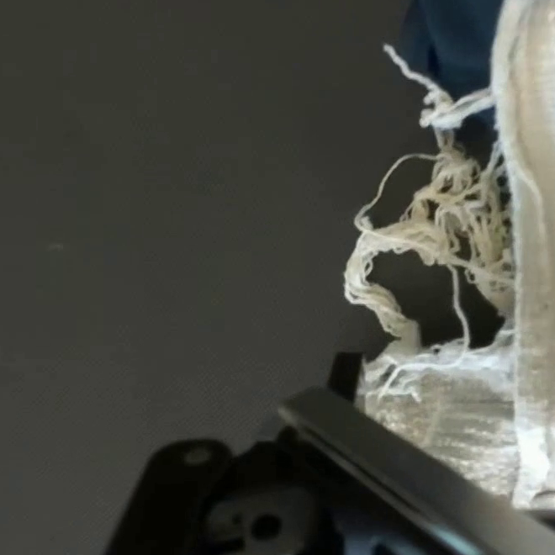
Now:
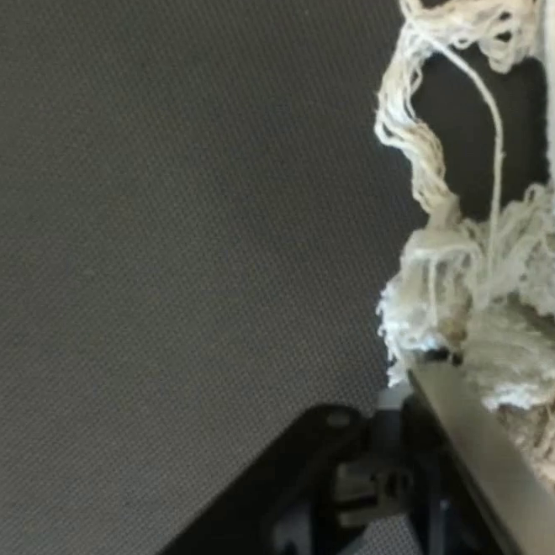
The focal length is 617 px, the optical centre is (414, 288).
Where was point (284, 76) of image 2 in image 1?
[277, 240]
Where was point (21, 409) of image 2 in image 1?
[81, 456]
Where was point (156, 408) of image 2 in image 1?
hidden
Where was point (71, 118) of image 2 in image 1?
[130, 260]
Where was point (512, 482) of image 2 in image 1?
on the gripper
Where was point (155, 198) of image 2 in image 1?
[185, 315]
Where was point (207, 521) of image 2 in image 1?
on the gripper
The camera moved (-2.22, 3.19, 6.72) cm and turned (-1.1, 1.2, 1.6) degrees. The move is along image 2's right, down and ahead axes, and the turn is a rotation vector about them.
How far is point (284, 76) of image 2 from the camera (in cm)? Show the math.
In image 1: (277, 240)
Lens distortion: small
Without the rotation = (277, 240) rotated by (1.1, -1.2, -1.6) degrees = (262, 232)
Disparity in y = 232 - 76 = 156 px
Pixels from centre = 232 - 288 = -56 px
Depth = (focal length × move down - pixels from centre × move ahead) / disparity = (617 × 3.19 - (-56) × 6.72) / 156 = (1968.23 - (-376.32)) / 156 = 2344.55 / 156 = 15.0 cm
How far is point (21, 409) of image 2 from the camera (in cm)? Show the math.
In image 1: (81, 456)
Lens distortion: small
Without the rotation = (81, 456) rotated by (1.1, -1.2, -1.6) degrees = (71, 455)
Disparity in x = 71 - 21 = 50 px
Pixels from centre = 71 - 414 = -343 px
Depth = (focal length × move right - pixels from centre × move ahead) / disparity = (617 × (-2.22) - (-343) × 6.72) / 50 = (-1369.74 - (-2304.96)) / 50 = 935.22 / 50 = 18.7 cm
